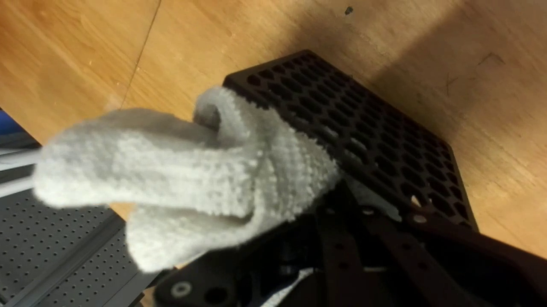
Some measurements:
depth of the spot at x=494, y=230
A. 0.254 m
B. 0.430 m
A. 0.254 m
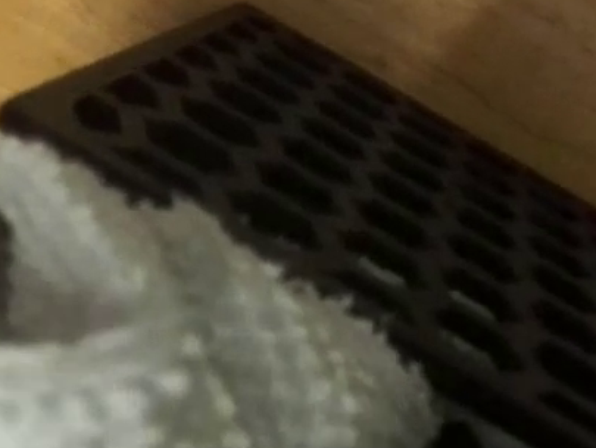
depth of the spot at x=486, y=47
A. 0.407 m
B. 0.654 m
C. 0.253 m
C. 0.253 m
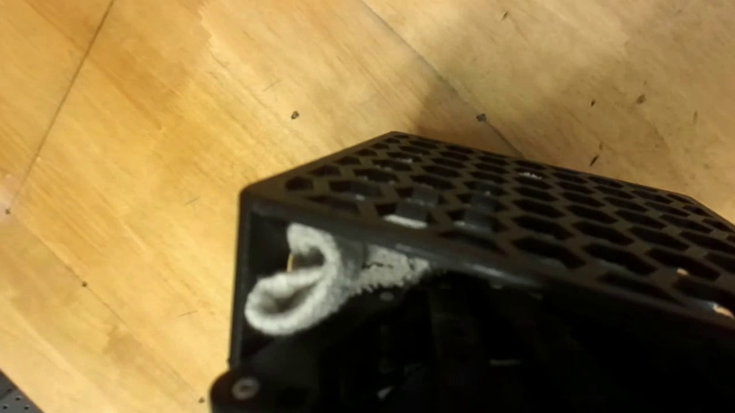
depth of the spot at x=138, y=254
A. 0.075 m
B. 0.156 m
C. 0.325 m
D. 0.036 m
C. 0.325 m
